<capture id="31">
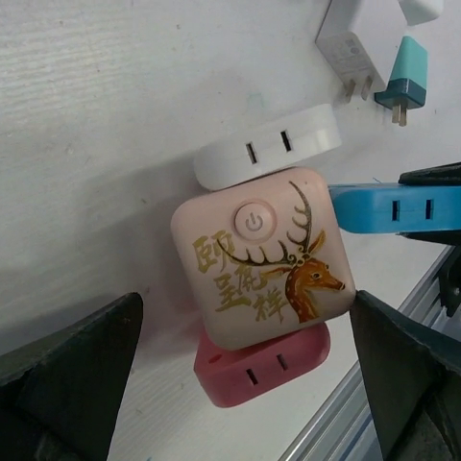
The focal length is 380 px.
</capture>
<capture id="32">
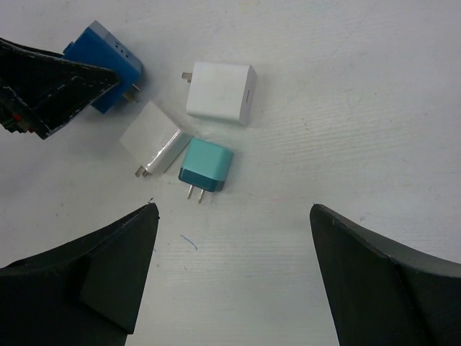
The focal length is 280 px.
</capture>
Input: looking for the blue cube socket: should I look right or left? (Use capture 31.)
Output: Right.
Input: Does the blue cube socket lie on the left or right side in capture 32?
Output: Left.
